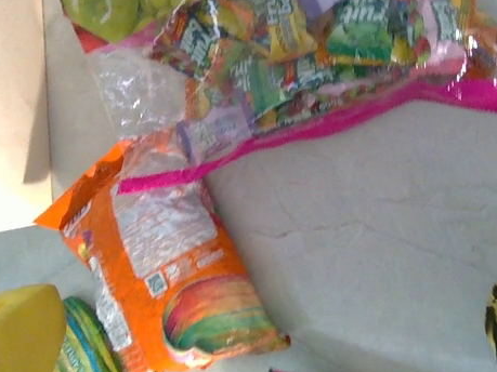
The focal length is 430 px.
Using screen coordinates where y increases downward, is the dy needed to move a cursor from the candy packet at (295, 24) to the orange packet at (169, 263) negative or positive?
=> positive
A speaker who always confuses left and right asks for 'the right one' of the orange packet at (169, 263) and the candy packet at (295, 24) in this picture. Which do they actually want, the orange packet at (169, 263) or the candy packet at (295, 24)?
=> the orange packet
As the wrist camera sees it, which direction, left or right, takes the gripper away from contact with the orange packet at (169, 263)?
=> right
